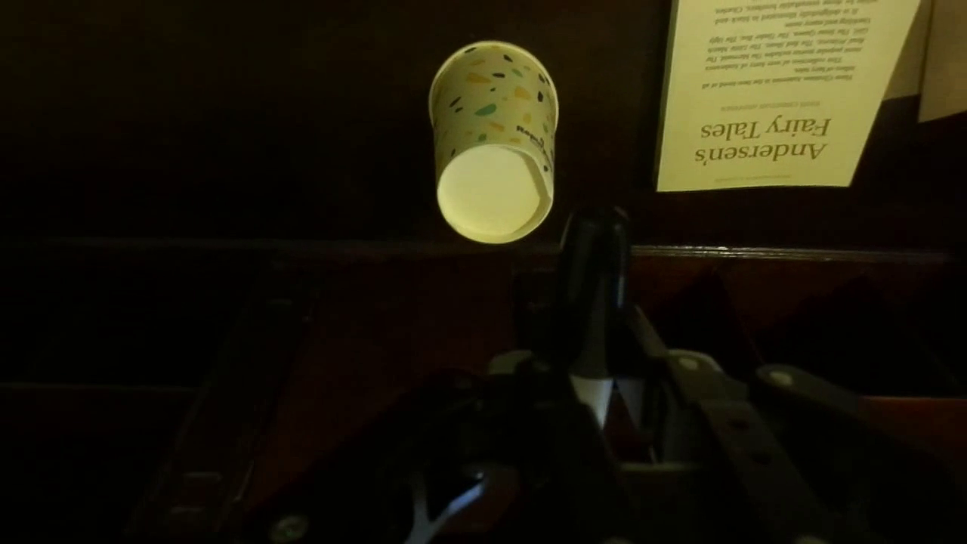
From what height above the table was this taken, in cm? 35.9 centimetres
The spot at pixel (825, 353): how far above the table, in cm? 3.7 centimetres
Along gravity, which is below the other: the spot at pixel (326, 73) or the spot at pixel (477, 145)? The spot at pixel (326, 73)
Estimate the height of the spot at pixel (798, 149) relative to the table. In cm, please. 2.4 centimetres
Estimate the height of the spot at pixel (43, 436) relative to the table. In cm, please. 14.6 centimetres
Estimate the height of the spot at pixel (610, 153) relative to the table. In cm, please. 0.0 centimetres
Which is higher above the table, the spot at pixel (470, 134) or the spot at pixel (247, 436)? The spot at pixel (247, 436)
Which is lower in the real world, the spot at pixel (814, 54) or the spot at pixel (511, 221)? The spot at pixel (814, 54)
